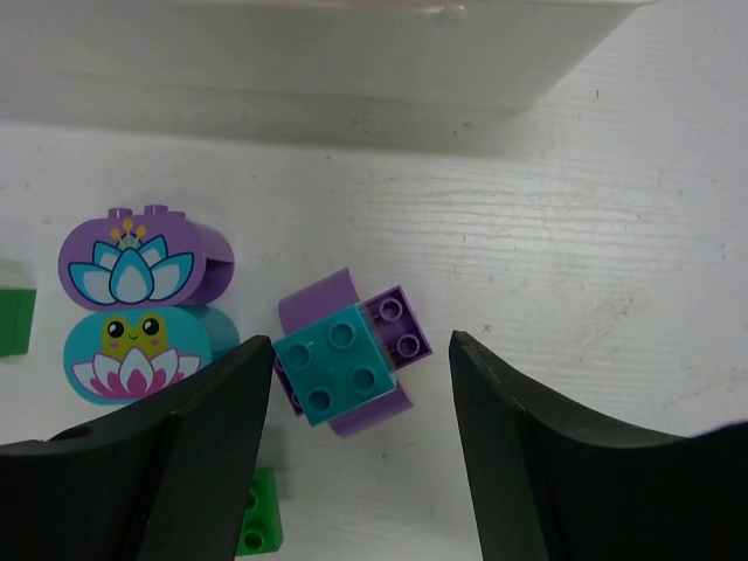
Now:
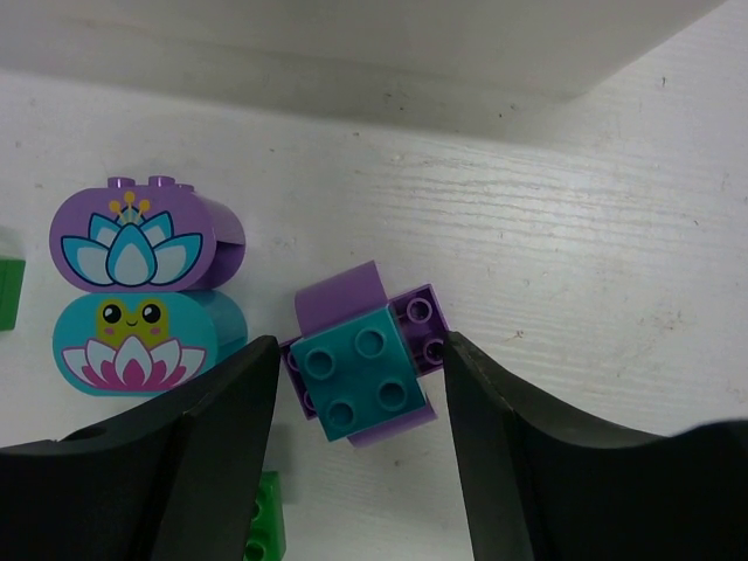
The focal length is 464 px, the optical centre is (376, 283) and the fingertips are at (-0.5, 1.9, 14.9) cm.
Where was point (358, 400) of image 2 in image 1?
[333, 386]
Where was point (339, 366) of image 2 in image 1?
[315, 357]
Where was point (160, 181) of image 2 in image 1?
[155, 209]
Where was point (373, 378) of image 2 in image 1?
[346, 366]
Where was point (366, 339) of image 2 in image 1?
[337, 332]
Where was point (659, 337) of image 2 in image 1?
[615, 322]
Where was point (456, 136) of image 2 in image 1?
[417, 153]
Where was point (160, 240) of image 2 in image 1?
[156, 260]
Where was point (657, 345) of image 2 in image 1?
[614, 329]
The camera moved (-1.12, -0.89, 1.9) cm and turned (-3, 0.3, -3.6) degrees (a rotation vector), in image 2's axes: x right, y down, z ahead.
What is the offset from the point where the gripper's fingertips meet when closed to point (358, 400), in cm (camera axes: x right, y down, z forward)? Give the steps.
In image 1: (333, 386)
Lens distortion: small
With the camera's turn undone = (333, 386) rotated by (3, -0.3, 3.6) degrees = (325, 358)
Parallax in y = 358 - 400 = -42 px
Pixels from centre = 358 - 283 = 75 px
Depth = (focal length * move down - pixels from centre * move ahead) / parallax = (464 * (-0.89) - 75 * 1.9) / (-42) = (-412.96 - 142.5) / (-42) = -555.46 / (-42) = 13.2 cm
Right of the camera = (x - centre x) * depth / focal length = (358 - 376) * 13.2 / 464 = -0.5 cm
Down from the camera = (y - centre y) * depth / focal length = (400 - 283) * 13.2 / 464 = 3.3 cm
From the fingertips = (right, down, depth) - fingertips = (-0.5, 3.3, 13.2) - (-0.5, 1.9, 14.9) = (0.0, 1.4, -1.7) cm
Between the fingers? yes
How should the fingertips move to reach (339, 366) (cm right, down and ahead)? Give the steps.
In image 1: (315, 357)
Lens distortion: small
With the camera's turn undone = (315, 357) rotated by (3, -0.3, 3.6) degrees = (309, 328)
Parallax in y = 328 - 366 = -38 px
Pixels from centre = 328 - 283 = 45 px
Depth = (focal length * move down - pixels from centre * move ahead) / parallax = (464 * (-0.89) - 45 * 1.9) / (-38) = (-412.96 - 85.5) / (-38) = -498.46 / (-38) = 13.1 cm
Right of the camera = (x - centre x) * depth / focal length = (339 - 376) * 13.1 / 464 = -1.0 cm
Down from the camera = (y - centre y) * depth / focal length = (366 - 283) * 13.1 / 464 = 2.3 cm
From the fingertips = (right, down, depth) - fingertips = (-1.0, 2.3, 13.1) - (-0.5, 1.9, 14.9) = (-0.5, 0.4, -1.8) cm
Between the fingers? maybe
